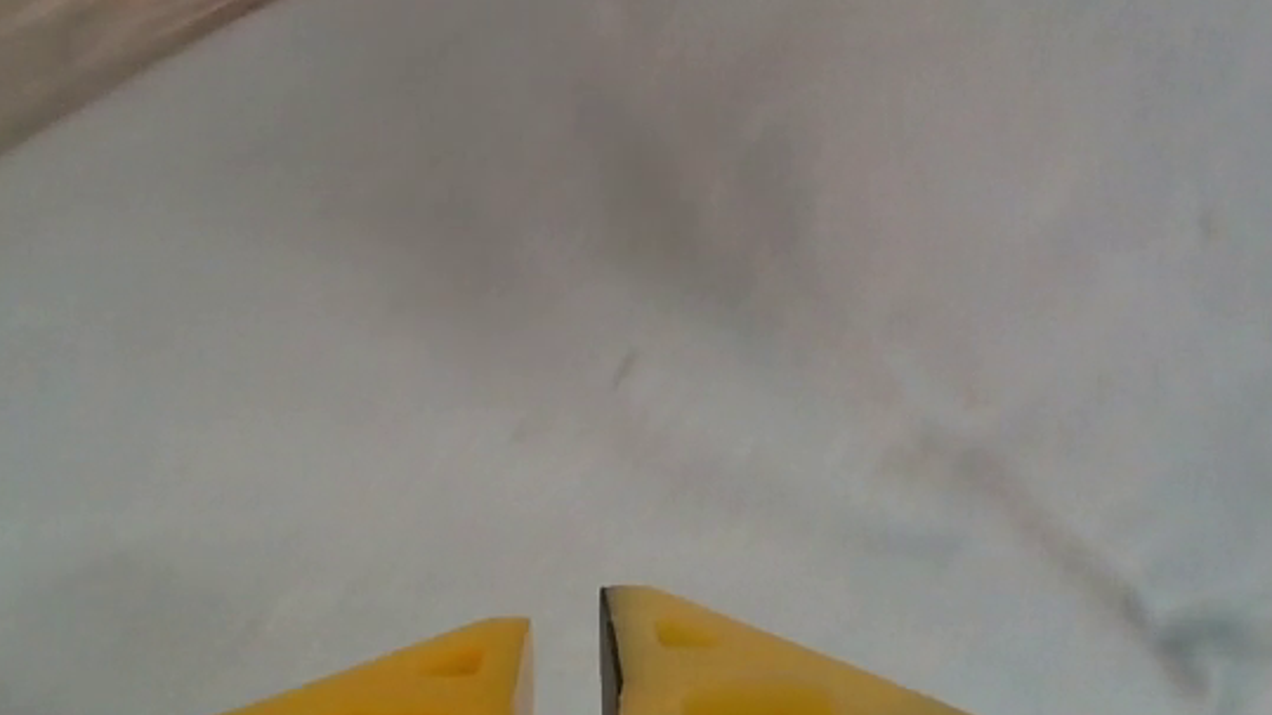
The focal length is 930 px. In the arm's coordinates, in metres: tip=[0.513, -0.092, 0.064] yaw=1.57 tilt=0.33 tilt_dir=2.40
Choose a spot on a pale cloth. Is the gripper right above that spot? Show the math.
Pale cloth: pixel (756, 199)
Where the gripper would land: (498, 468)
Error right in the picture ≈ 0.039 m
Error up in the picture ≈ 0.038 m
Picture right, in the arm's axes = (cos(yaw), sin(yaw)) = (cos(1.57), sin(1.57)) = (0.001, 1.000)
Picture up, in the arm's axes = (-sin(yaw), cos(yaw)) = (-1.000, 0.001)
Move = error right × picture right + error up × picture up = 0.039 × (0.001, 1.000) + 0.038 × (-1.000, 0.001) = (-0.038, 0.039) m
Target = tip + move = (0.513, -0.092) + (-0.038, 0.039) = (0.475, -0.053) m
Distance to move = √((-0.038)² + 0.039²) = 0.054 m
Lined up (within 0.02 m)? 0.054 ≥ 0.02, so no
